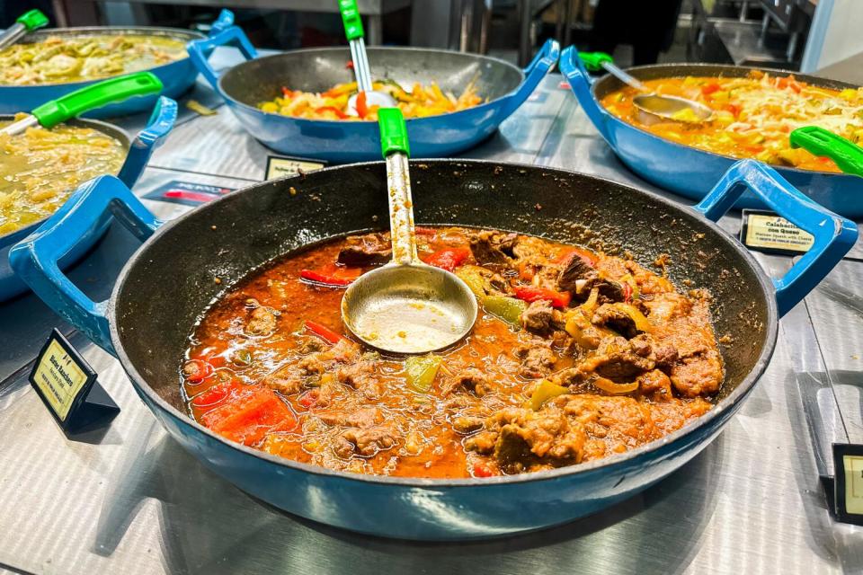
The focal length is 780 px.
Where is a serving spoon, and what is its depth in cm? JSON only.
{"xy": [406, 280], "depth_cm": 54.8}
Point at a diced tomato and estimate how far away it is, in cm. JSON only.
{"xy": [250, 415], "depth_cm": 43.7}
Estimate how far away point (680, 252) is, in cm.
54.1
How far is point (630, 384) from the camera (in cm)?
45.6
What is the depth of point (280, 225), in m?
0.586
